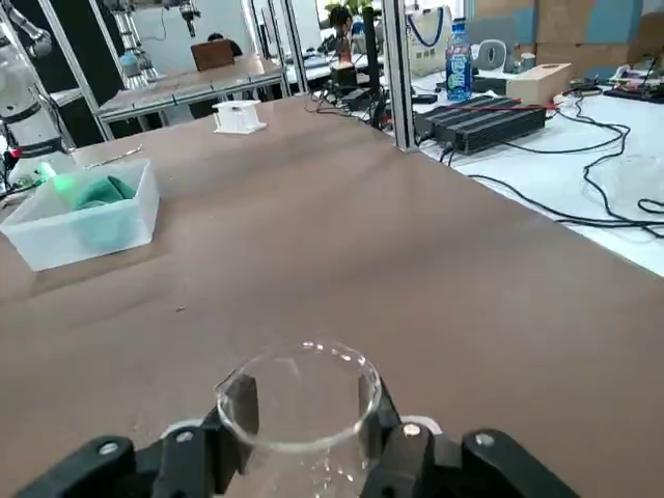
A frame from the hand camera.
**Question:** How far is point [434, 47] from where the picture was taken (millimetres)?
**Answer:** 1846 millimetres from the camera.

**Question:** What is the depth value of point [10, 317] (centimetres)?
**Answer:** Close to 65.2 centimetres.

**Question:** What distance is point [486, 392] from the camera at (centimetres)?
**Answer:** I'd say 38.1 centimetres.

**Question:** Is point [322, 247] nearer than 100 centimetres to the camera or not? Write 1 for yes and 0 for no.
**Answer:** 1

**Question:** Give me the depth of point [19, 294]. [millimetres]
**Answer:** Looks like 717 millimetres.

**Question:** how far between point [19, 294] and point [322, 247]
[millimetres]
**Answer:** 555 millimetres

